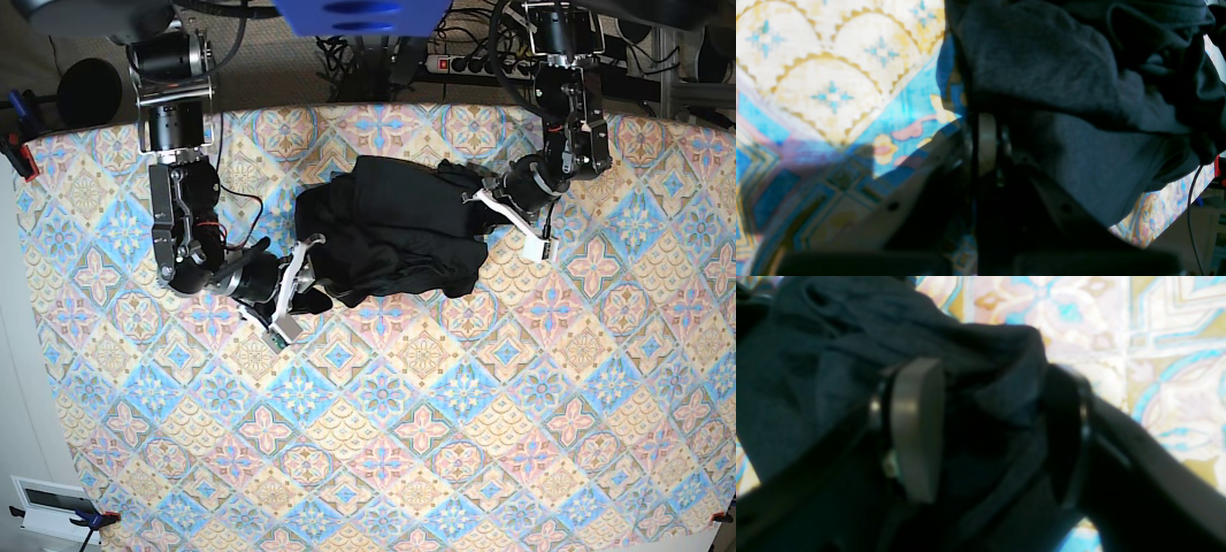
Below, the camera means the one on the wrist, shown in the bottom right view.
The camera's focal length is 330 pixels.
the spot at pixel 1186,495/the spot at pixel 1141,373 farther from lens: the spot at pixel 1141,373
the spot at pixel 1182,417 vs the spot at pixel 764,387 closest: the spot at pixel 1182,417
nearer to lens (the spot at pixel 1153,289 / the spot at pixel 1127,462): the spot at pixel 1127,462
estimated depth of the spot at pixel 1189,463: 156 millimetres
